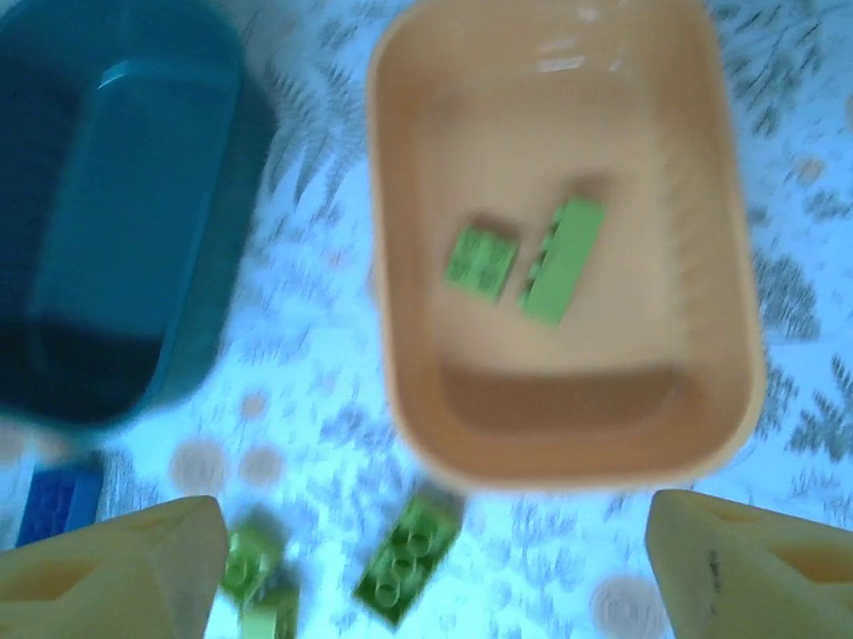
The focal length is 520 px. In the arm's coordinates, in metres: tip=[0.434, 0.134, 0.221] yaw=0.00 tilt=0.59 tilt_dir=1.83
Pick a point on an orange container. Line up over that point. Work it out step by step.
Orange container: at (400, 266)
Going straight down, the gripper lands at: (493, 429)
Gap right in the picture ≈ -0.042 m
Gap up in the picture ≈ 0.085 m
Picture right, in the arm's axes = (cos(yaw), sin(yaw)) = (cos(0.00), sin(0.00)) = (1.000, 0.000)
Picture up, in the arm's axes = (-sin(yaw), cos(yaw)) = (0.000, 1.000)
Move = gap right * picture right + gap up * picture up = -0.042 * (1.000, 0.000) + 0.085 * (0.000, 1.000) = (-0.042, 0.085) m
New position = tip + move = (0.434, 0.134) + (-0.042, 0.085) = (0.392, 0.219) m
Distance to move = sqrt((-0.042)^2 + 0.085^2) = 0.095 m
Lined up already (within 0.02 m)? 0.095 >= 0.02, so no
